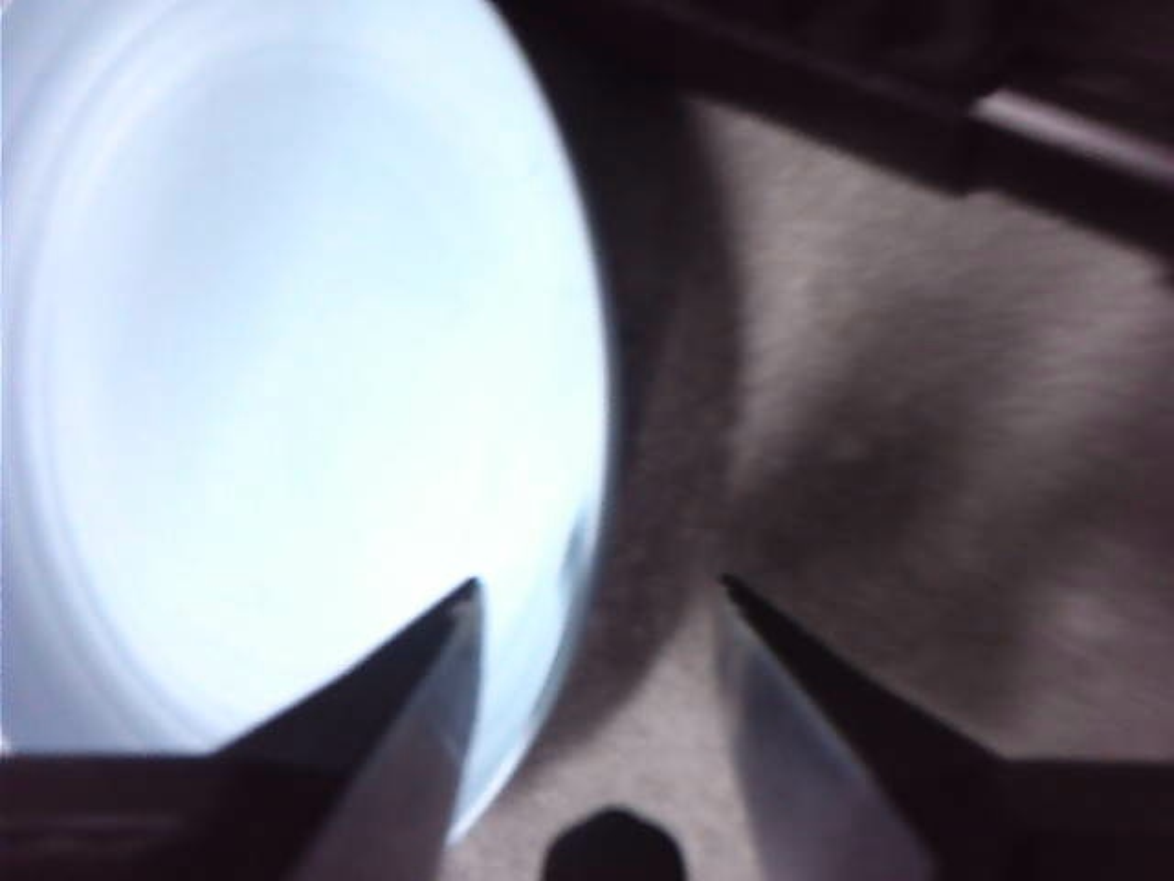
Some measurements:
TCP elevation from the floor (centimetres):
1.5
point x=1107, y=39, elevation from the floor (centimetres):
2.1
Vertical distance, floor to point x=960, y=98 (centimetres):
2.2
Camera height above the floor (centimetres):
13.2
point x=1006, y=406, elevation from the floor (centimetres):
0.0
